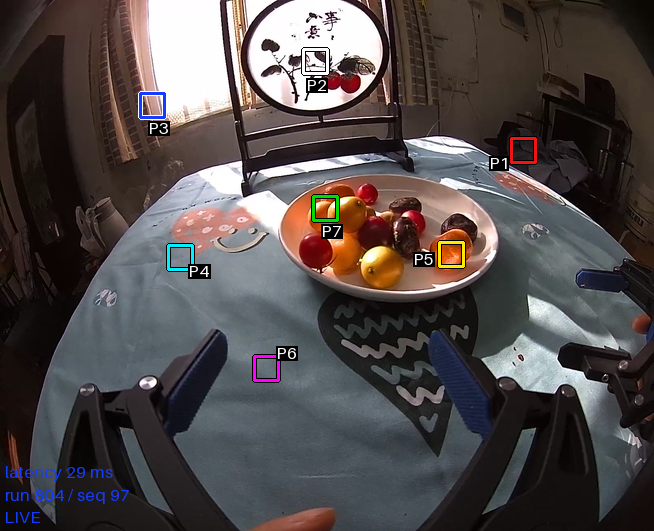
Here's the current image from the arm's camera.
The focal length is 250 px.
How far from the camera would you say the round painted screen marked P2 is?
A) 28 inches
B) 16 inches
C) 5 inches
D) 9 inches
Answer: B) 16 inches
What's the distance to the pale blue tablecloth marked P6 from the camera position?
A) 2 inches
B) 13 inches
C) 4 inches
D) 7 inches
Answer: D) 7 inches
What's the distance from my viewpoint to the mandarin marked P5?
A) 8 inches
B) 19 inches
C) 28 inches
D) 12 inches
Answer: A) 8 inches
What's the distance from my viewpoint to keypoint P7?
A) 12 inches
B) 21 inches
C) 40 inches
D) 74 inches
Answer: A) 12 inches
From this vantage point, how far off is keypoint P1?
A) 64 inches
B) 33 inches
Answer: B) 33 inches
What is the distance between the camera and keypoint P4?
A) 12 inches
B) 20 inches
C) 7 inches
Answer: A) 12 inches
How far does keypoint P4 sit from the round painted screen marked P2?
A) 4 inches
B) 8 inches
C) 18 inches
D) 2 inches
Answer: C) 18 inches
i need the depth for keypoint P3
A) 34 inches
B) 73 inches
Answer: A) 34 inches
